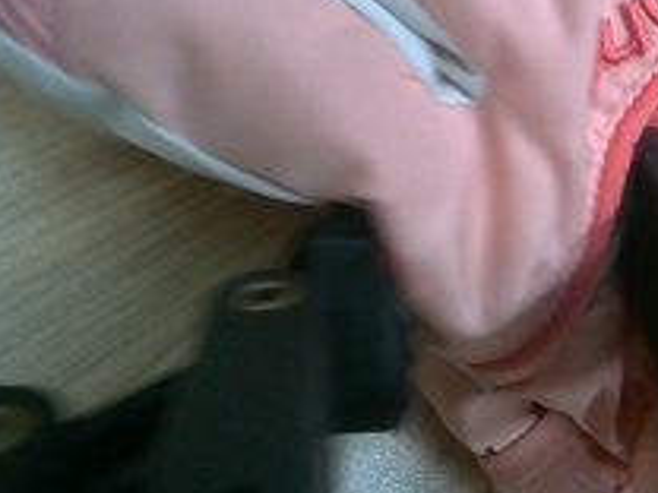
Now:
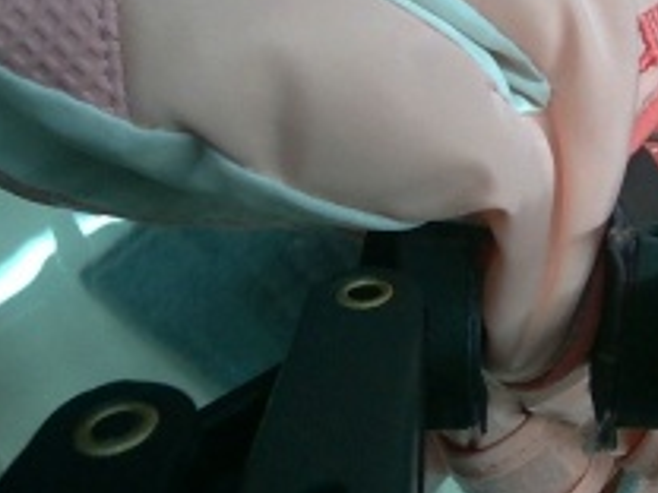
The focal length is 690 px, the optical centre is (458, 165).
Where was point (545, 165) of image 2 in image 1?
moved
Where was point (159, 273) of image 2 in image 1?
out of view
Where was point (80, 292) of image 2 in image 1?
out of view
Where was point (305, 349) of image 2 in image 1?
on the gripper
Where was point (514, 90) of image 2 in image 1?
moved
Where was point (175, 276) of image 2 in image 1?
out of view
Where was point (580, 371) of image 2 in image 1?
moved
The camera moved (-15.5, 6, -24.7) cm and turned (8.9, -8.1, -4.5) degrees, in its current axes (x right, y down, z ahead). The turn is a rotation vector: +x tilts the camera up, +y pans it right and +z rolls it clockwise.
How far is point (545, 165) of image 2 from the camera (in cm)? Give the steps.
Same point in image 1: it moved, so can't triangulate
Estimated depth ≈ 7.7 cm
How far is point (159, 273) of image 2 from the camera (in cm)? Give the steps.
Same point in image 1: out of view, so can't triangulate
Estimated depth ≈ 22.6 cm
